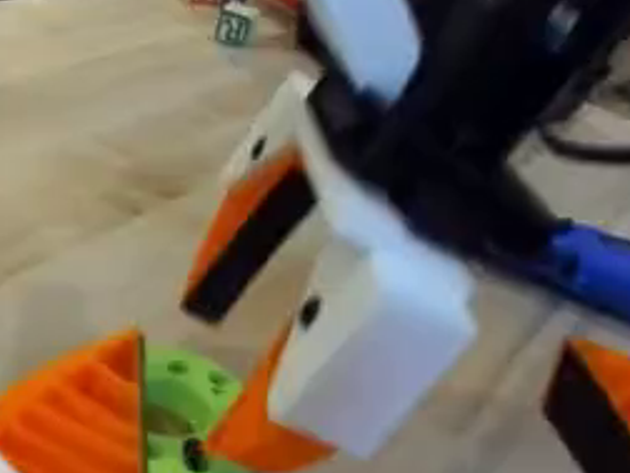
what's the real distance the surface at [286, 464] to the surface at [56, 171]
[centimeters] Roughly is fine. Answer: 34 centimetres
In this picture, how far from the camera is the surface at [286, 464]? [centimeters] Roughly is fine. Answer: 30 centimetres
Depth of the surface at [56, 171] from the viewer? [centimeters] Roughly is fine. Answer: 57 centimetres
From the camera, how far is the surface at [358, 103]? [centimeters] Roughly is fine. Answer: 27 centimetres
